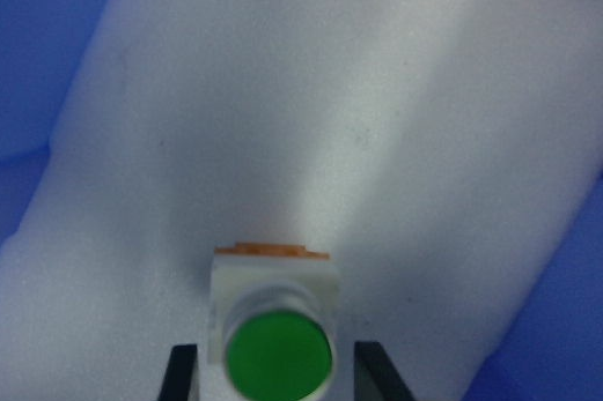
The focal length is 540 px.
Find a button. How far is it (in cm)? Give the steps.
Location: (278, 350)
Edge pixels: (228, 374), (327, 341)
Apparent span = √((327 − 228)² + (374 − 341)²) = 104 px
Real span ≈ 3.3 cm
Depth = focal length × real span ÷ apparent span = 540 × 3.3 ÷ 104 = 17.1 cm
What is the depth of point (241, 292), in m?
0.18
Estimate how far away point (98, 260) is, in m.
0.22
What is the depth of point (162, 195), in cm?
21.7
